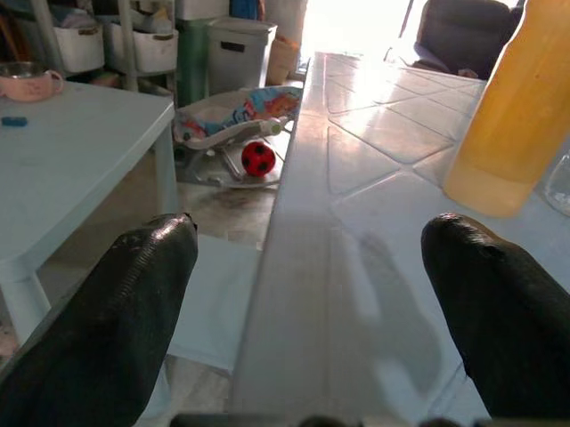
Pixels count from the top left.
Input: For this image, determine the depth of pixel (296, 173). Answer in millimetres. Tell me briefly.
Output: From the lens, pixel (296, 173) is about 253 mm away.
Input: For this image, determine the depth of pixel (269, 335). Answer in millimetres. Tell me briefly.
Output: From the lens, pixel (269, 335) is about 141 mm away.
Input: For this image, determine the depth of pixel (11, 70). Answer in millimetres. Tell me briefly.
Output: From the lens, pixel (11, 70) is about 901 mm away.
